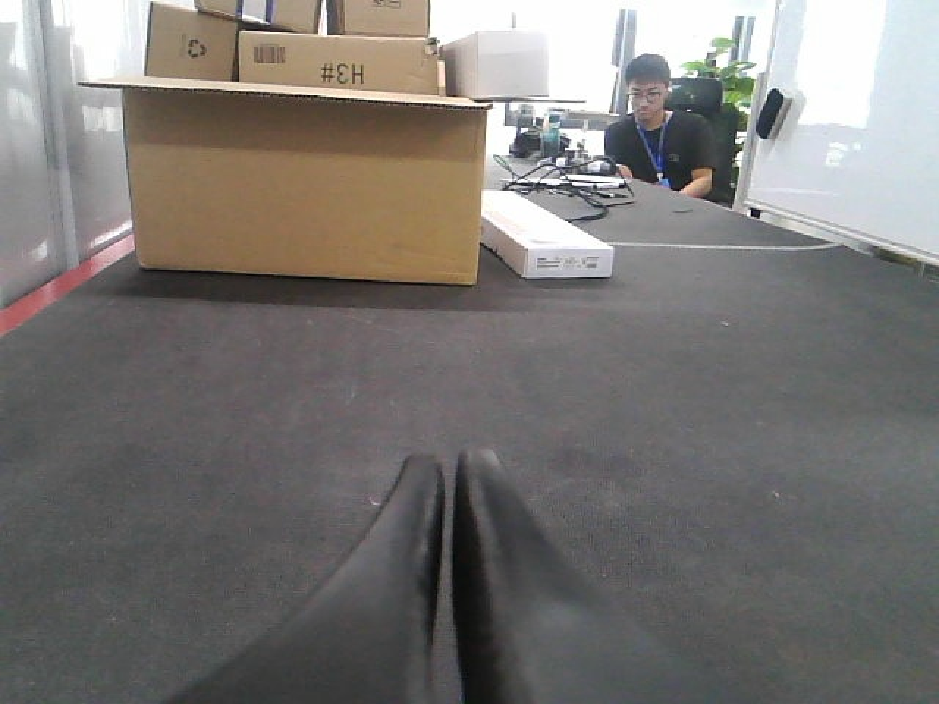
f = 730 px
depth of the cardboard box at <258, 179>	930 mm.
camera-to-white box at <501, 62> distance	841 mm.
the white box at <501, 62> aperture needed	71 mm.
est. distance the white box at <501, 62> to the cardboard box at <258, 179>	337 mm.
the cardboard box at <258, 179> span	445 mm.
